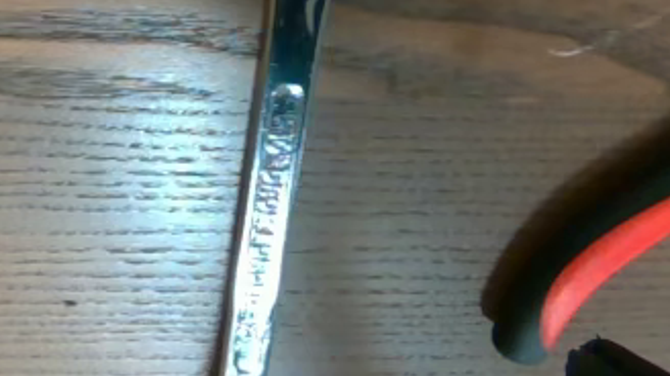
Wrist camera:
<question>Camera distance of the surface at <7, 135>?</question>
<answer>4.9 in</answer>
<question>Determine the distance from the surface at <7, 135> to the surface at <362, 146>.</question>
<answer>2.9 in</answer>
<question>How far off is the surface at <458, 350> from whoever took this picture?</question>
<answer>7.0 in</answer>
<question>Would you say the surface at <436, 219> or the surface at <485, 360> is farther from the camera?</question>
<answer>The surface at <485, 360></answer>
